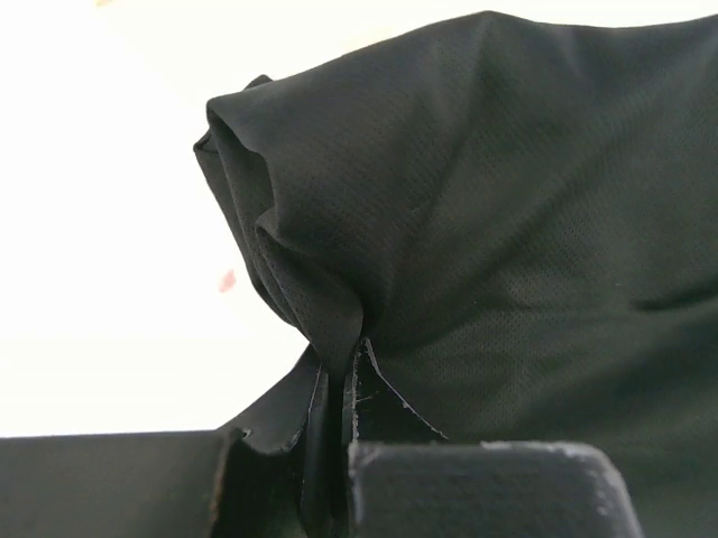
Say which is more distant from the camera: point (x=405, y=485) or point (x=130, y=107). point (x=130, y=107)
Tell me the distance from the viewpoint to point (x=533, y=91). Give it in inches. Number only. 5.0
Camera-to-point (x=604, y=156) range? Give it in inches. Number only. 5.5
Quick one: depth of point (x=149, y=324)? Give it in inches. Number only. 6.1
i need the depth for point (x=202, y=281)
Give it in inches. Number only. 5.9
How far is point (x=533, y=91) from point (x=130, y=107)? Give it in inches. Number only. 4.9
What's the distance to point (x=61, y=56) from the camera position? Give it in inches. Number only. 5.2
